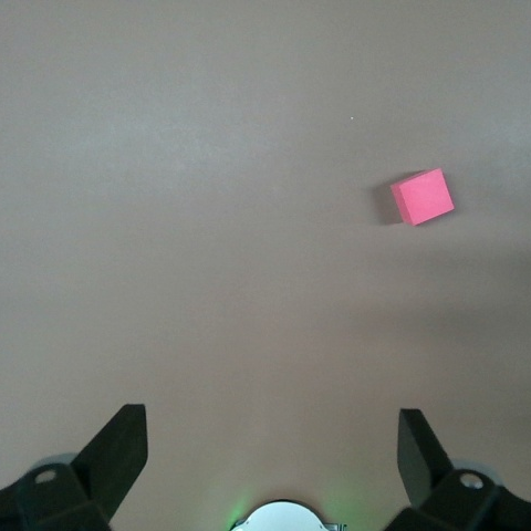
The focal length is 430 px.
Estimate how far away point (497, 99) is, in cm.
60.3
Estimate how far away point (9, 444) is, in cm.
72.2
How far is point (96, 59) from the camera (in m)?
0.605
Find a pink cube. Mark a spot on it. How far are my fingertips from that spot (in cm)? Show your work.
Where the fingertips would meet: at (273, 432), depth ≈ 16.4 cm
Pink cube: at (423, 198), depth ≈ 57.8 cm
Forward = object depth − fingertip depth = 57.8 − 16.4 = 41.4 cm
Right of the fingertips ≈ 17.7 cm
Down from the fingertips ≈ -15.9 cm
Total distance = √(forward² + right² + down²) = √(41.4² + 17.7² + (-15.9)²) = 47.7 cm
